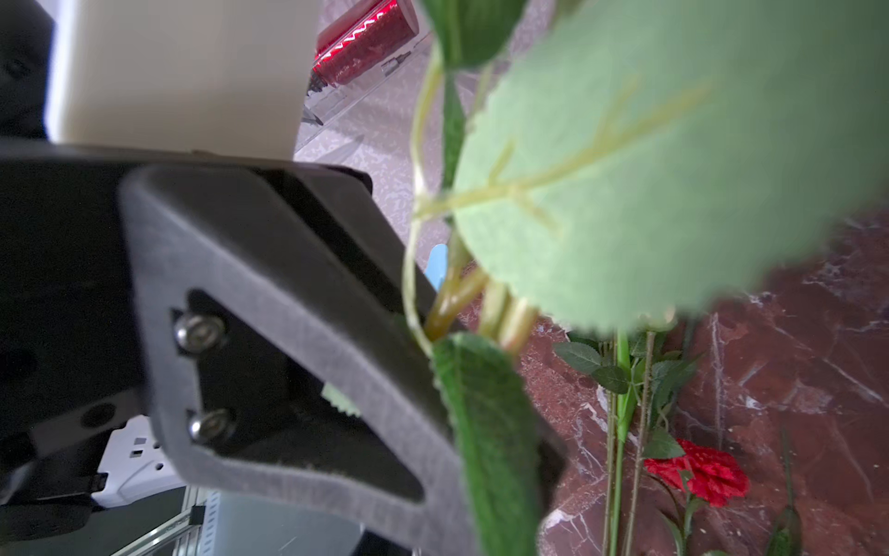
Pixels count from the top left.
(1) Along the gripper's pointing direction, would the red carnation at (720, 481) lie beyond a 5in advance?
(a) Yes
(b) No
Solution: b
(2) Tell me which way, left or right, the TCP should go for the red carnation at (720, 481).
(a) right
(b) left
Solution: a
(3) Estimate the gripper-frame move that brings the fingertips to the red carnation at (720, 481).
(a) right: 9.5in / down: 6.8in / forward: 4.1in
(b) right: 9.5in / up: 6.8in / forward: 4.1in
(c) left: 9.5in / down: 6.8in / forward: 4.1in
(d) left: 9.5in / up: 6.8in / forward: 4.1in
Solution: a
